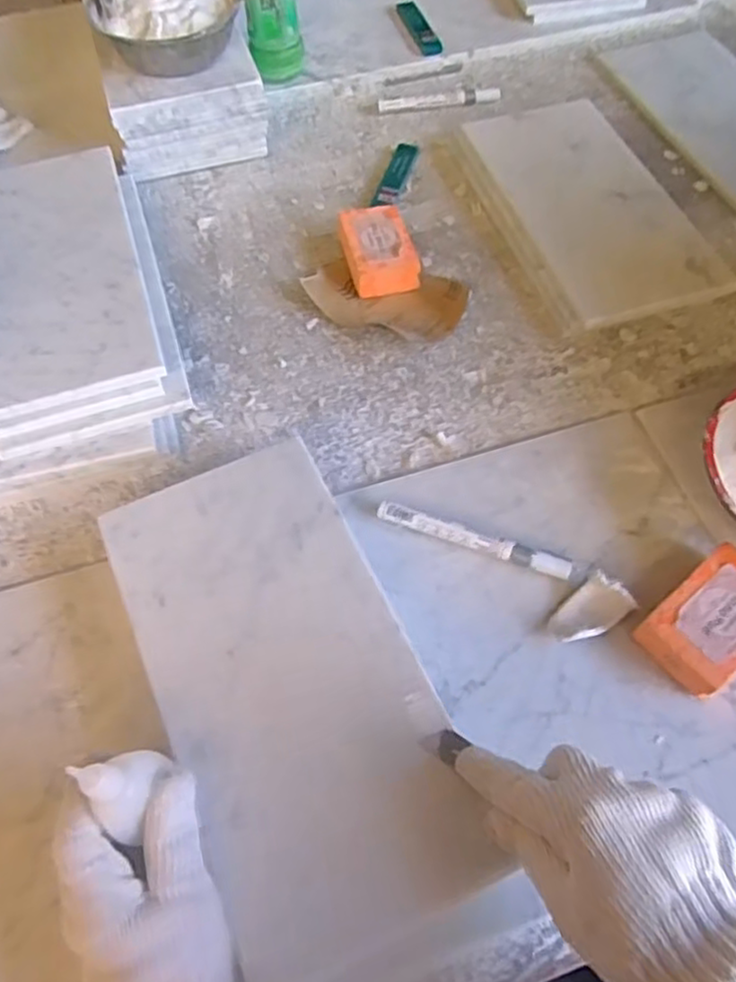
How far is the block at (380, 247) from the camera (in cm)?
67.0
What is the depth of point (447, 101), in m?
0.802
